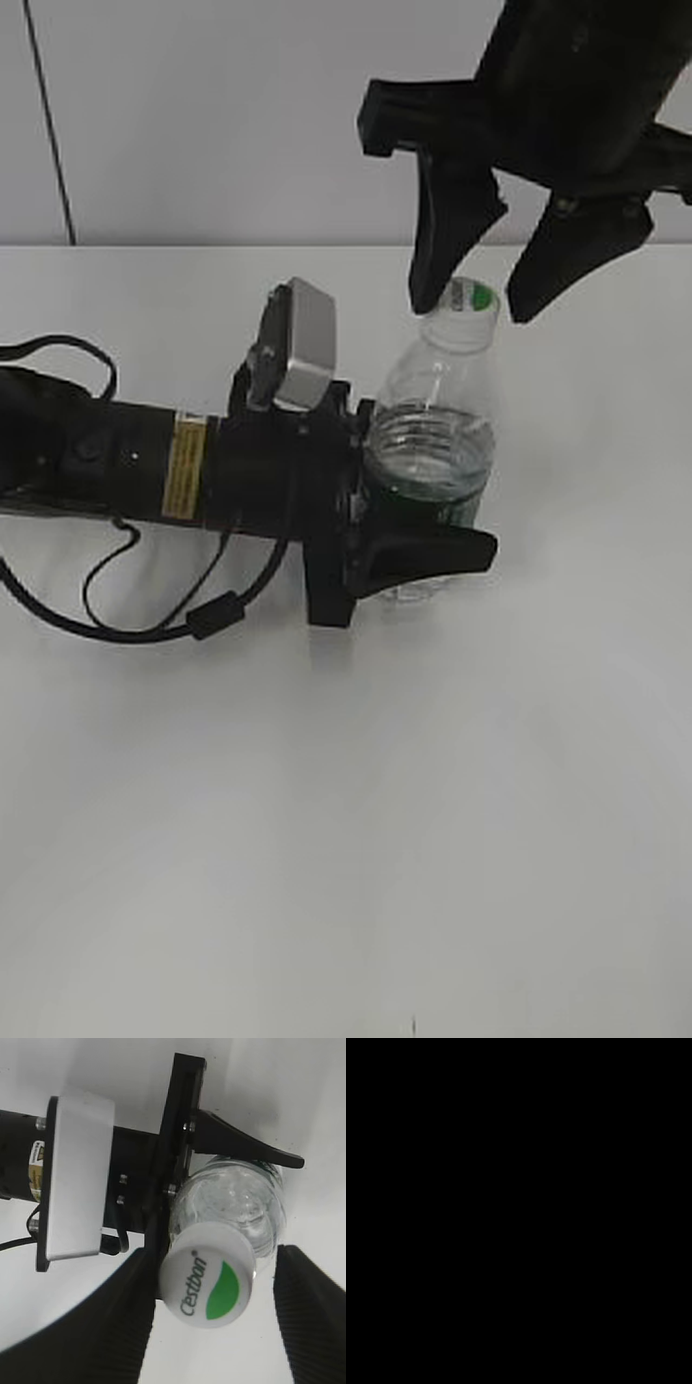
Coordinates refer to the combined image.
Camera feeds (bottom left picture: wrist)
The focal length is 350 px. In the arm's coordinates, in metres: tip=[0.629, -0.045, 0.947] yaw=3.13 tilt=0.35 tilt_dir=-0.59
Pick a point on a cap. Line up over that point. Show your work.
Cap: at (206, 1284)
Where the gripper would land: (215, 1271)
Gap right in the picture ≈ 0.003 m
Gap up in the picture ≈ 0.005 m, ignoring height (the point only appears below the landing spot because of the viewpoint)
Picture right, in the arm's axes = (cos(yaw), sin(yaw)) = (cos(3.13), sin(3.13)) = (-1.000, 0.012)
Picture up, in the arm's axes = (-sin(yaw), cos(yaw)) = (-0.012, -1.000)
Move = gap right · picture right + gap up · picture up = 0.003 · (-1.000, 0.012) + 0.005 · (-0.012, -1.000) = (-0.003, -0.005) m
New position = tip + move = (0.629, -0.045) + (-0.003, -0.005) = (0.626, -0.050) m
Length of the move = √((-0.003)² + (-0.005)²) = 0.006 m
Lined up before the move (within 0.02 m)? 0.006 < 0.02, so yes
